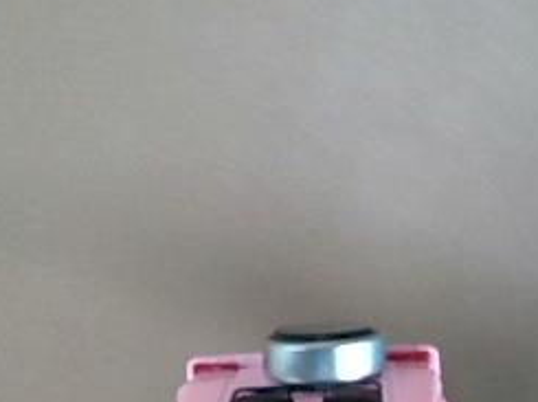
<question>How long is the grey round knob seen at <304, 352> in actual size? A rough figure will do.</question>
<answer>Approximately 0.02 metres</answer>
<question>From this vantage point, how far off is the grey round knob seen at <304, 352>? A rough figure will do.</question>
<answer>Approximately 0.15 metres</answer>
